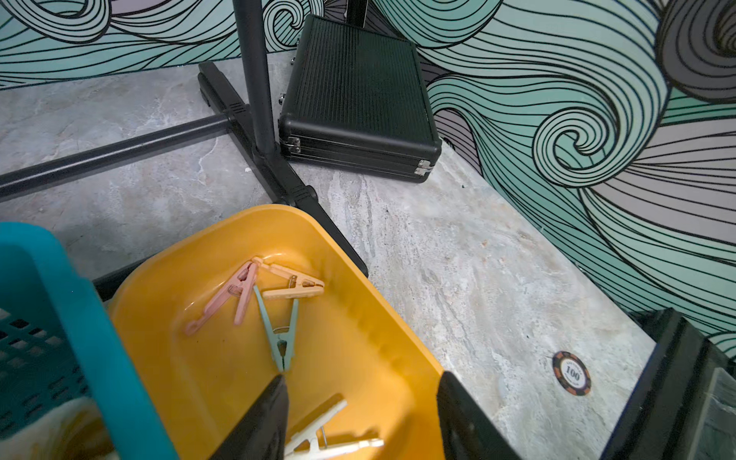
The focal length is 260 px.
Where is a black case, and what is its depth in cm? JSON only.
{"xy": [356, 120], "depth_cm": 32.7}
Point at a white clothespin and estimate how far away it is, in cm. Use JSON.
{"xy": [308, 435], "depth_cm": 19.8}
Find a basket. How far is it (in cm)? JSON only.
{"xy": [65, 358], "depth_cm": 19.7}
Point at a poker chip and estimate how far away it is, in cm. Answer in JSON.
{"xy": [571, 371], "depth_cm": 27.6}
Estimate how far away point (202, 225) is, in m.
0.289
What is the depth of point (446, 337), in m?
0.272
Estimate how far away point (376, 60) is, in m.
0.420
